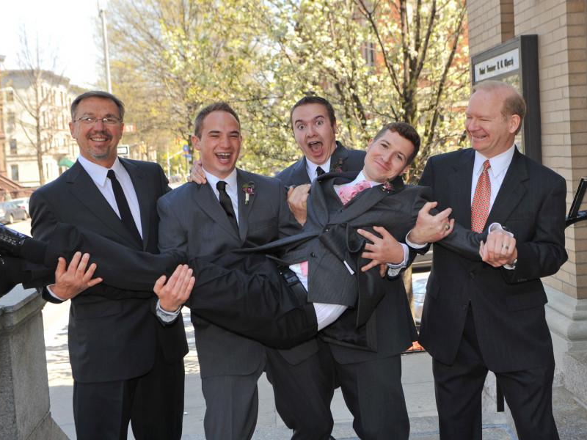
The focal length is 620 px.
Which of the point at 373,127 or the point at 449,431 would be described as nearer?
the point at 449,431

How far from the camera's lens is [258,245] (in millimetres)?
3433

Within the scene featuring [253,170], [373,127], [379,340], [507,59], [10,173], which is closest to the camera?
[379,340]

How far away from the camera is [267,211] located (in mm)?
3471

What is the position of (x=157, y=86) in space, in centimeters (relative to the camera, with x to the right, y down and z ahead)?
(-576, -567, 2605)

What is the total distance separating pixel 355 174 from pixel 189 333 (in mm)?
8912

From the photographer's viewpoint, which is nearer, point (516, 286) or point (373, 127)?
point (516, 286)

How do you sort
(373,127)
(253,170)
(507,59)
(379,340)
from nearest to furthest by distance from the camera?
(379,340) < (507,59) < (373,127) < (253,170)

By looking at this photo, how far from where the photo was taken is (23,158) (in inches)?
2597

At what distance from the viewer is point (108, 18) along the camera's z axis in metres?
28.1

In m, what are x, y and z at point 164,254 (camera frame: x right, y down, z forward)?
(-0.63, 0.17, 3.02)

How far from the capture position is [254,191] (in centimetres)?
347

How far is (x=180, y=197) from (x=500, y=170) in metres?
1.73

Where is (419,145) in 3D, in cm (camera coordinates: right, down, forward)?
(72, -43, 356)

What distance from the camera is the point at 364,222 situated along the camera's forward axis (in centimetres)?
322

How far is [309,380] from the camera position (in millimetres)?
3371

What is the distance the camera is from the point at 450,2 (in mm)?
9522

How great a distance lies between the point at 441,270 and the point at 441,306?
201 millimetres

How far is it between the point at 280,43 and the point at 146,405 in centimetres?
767

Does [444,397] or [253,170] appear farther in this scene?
[253,170]

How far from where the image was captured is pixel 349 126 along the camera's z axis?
9.56m

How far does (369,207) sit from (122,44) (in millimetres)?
26687

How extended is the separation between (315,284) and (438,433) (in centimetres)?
205
